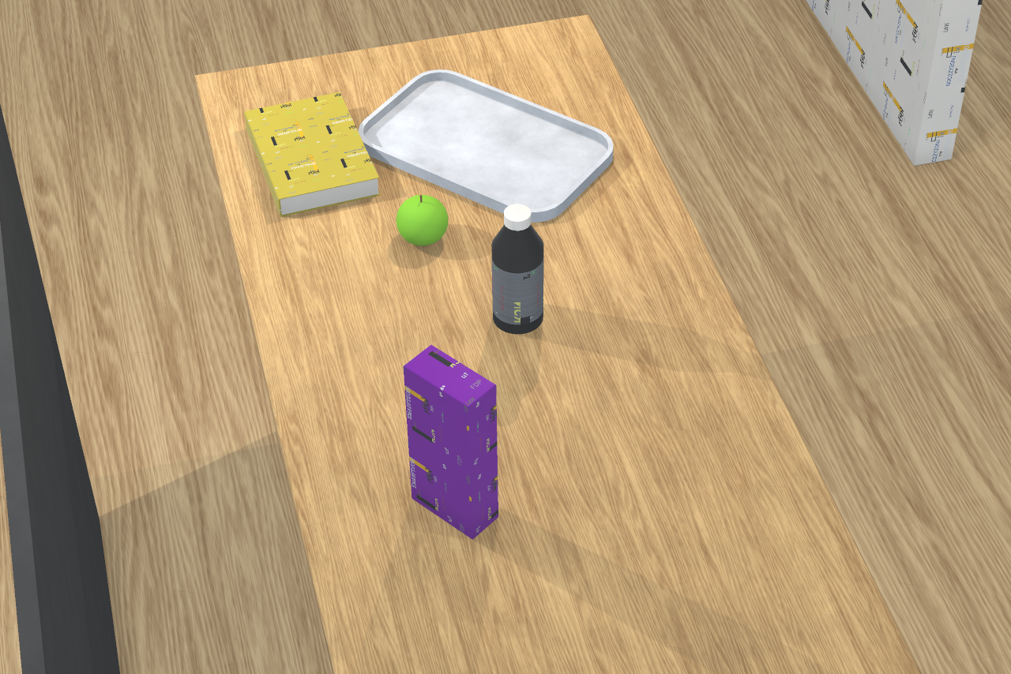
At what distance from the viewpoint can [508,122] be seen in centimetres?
245.8

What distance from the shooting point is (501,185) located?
2.368m

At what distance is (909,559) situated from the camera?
9.904 feet

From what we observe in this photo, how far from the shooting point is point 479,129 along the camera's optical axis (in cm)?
244.8

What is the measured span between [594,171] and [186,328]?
1.264 m

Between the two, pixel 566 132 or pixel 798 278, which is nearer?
pixel 566 132

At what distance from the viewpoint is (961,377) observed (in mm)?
3309

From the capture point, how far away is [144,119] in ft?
12.653

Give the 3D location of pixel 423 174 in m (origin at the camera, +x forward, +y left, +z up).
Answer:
(2.376, 0.102, 0.202)

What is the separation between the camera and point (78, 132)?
382.7 cm

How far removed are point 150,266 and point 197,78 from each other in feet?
3.443

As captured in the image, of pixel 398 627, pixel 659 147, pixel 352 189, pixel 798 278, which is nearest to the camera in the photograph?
pixel 398 627

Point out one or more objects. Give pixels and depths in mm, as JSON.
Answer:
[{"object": "book", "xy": [311, 154], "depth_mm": 2375}, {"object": "tray", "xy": [486, 144], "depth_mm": 2427}]

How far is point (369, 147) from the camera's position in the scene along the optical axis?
94.78 inches

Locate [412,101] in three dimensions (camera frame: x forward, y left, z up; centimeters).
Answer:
(249.3, 12.1, 30.7)

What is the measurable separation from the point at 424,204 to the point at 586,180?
0.221 m

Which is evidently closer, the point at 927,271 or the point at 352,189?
the point at 352,189

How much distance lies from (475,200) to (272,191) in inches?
9.88
